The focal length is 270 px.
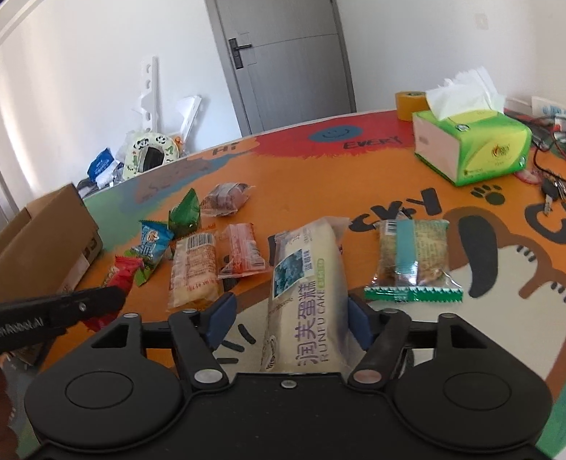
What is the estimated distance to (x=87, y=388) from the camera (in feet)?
0.136

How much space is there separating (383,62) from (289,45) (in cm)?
72.0

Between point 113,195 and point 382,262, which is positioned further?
point 113,195

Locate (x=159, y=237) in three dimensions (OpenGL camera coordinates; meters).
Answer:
(-0.118, -0.007, -0.240)

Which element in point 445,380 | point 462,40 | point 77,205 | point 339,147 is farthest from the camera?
point 462,40

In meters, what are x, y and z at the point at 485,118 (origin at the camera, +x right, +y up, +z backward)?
(0.219, 0.123, -0.215)

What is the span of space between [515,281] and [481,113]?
197mm

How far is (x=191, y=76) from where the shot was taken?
5.134 ft

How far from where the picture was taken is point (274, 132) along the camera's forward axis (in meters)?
0.534

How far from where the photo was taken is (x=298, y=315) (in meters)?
0.113

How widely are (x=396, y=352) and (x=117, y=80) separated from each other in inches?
85.44

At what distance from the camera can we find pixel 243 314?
17.8cm

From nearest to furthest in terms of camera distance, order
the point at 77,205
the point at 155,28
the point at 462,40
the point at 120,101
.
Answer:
the point at 77,205 < the point at 462,40 < the point at 155,28 < the point at 120,101

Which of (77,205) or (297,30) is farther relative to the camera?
(297,30)

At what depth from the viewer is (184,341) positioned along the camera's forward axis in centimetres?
7.3

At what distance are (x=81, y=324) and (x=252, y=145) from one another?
40.6 cm

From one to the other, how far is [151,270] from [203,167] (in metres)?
0.265

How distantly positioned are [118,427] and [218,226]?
251 millimetres

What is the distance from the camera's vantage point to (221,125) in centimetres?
179.2

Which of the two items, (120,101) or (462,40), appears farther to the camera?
(120,101)

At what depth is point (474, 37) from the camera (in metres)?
0.501

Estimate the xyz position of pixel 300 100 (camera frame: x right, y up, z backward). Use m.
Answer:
(0.122, 0.921, -1.766)

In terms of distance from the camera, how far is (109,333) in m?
0.072
